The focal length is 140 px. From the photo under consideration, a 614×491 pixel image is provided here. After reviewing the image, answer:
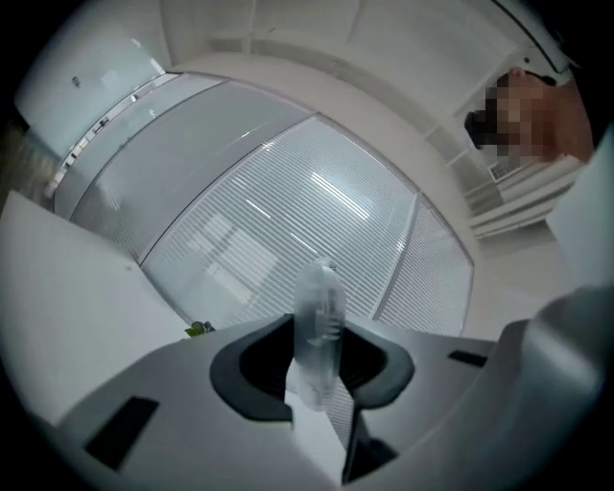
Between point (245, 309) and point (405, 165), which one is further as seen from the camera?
point (405, 165)

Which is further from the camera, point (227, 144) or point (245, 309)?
point (227, 144)

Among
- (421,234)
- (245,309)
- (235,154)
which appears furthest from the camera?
(421,234)

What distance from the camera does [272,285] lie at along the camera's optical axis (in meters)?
0.557

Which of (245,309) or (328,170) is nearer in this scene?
(245,309)

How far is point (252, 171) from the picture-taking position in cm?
63.3

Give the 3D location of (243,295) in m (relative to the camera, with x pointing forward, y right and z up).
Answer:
(0.520, -0.252, -0.195)

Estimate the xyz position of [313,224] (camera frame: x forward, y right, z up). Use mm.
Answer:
(647, 24, 96)

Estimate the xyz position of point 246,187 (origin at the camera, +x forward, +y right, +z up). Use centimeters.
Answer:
(61.0, -28.4, 27.0)

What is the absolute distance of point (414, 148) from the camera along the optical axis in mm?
1016

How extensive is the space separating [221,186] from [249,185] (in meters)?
0.136

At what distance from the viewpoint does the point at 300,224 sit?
63.4cm

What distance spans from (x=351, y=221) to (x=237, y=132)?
2.681 ft

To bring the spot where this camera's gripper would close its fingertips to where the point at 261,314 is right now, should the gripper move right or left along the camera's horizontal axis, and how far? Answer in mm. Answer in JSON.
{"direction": "left", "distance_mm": 189}

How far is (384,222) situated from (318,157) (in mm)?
515

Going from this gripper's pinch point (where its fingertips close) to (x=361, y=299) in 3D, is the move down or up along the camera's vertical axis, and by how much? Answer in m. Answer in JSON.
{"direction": "down", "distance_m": 0.197}

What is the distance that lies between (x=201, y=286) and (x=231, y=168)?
1.822 feet

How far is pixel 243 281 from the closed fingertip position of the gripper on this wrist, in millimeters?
504

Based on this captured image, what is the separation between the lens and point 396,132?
1.006 metres

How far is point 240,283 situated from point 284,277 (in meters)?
0.177

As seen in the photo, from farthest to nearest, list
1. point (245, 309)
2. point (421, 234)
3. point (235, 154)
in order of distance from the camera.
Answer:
1. point (421, 234)
2. point (235, 154)
3. point (245, 309)

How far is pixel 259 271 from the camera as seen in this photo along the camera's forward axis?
0.555 meters

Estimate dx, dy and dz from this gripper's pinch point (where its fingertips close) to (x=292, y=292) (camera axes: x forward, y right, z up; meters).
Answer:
(0.457, -0.071, -0.137)

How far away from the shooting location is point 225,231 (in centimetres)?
55.2

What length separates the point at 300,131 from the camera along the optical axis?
0.758 metres

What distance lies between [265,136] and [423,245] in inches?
45.97

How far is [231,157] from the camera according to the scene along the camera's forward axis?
0.620 metres
